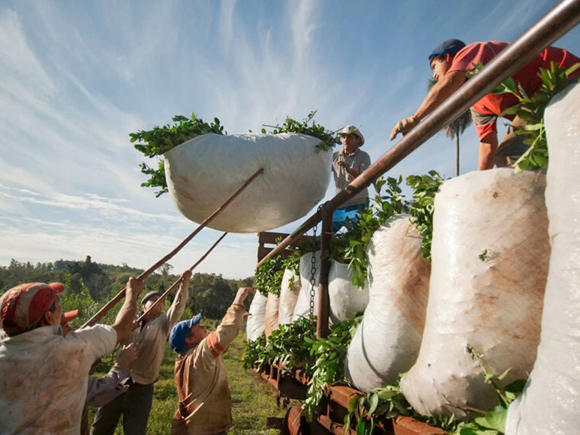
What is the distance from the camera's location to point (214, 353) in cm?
376

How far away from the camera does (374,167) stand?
7.36 ft

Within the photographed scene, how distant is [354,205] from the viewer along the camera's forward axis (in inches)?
156

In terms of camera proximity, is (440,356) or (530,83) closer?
(440,356)

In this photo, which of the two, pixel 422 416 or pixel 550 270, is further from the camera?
pixel 422 416

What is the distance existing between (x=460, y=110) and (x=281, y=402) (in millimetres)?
3450

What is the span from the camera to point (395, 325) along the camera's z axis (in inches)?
68.7

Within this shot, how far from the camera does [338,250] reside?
278cm

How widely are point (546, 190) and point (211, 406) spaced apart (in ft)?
11.4

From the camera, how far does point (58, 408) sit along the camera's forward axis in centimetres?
220

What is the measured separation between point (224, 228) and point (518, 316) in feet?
9.11

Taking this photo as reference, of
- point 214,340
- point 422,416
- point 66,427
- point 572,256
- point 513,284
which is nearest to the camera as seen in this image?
point 572,256

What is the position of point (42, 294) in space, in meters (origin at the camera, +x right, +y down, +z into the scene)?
(-1.28, 0.40, 2.24)

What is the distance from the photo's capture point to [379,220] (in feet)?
7.56

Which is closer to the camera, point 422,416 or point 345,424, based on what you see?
point 422,416

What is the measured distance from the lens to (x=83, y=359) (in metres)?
2.28

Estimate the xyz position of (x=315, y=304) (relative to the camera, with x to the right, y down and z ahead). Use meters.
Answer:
(0.19, 0.64, 3.08)

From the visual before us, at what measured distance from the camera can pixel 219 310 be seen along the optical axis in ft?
97.9

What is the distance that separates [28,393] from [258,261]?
3.28 meters

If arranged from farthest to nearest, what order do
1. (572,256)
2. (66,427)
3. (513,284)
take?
(66,427) → (513,284) → (572,256)

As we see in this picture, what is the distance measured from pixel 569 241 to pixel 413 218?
0.95 metres

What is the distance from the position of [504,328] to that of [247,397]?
9.68 m

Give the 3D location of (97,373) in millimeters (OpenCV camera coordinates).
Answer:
(-5721, 4677, 12898)
